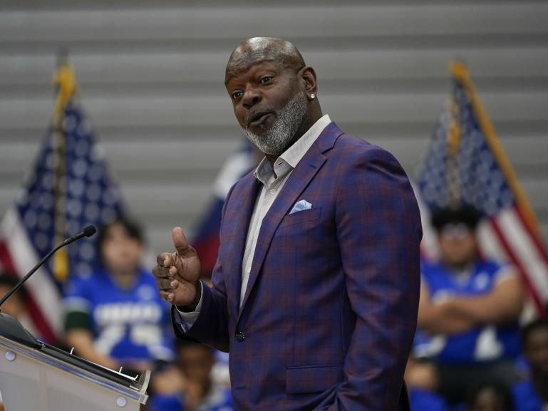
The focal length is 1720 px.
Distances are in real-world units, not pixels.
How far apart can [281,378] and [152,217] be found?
12529 mm

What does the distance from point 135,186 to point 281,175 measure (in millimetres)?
12184

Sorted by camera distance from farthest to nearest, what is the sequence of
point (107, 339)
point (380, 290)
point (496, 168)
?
1. point (496, 168)
2. point (107, 339)
3. point (380, 290)

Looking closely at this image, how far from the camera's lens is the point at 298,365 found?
3919 millimetres

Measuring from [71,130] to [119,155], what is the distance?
124 inches

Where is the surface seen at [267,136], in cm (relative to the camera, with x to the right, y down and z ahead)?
(-2, -17, 434)

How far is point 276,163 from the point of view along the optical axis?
4.42m

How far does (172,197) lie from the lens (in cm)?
1649

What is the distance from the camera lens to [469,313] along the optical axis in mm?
10456

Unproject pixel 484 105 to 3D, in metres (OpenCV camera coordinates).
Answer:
(2.03, -0.97, 16.57)

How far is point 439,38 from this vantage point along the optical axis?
16710 millimetres

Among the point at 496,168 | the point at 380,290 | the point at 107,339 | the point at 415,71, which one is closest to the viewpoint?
the point at 380,290

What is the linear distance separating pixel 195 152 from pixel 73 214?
350 centimetres

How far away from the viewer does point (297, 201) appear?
4.15 meters

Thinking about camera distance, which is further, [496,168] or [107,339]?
[496,168]

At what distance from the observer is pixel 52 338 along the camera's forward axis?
12302 millimetres

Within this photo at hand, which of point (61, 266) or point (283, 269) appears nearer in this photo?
point (283, 269)

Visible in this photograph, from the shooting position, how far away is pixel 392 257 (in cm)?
384

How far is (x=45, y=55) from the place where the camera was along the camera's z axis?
55.1ft

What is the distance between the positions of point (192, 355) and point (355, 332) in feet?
22.3

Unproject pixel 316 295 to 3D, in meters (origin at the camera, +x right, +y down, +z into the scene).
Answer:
(0.10, 0.21, 3.95)

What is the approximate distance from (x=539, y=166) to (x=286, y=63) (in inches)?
491

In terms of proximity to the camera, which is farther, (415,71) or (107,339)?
(415,71)
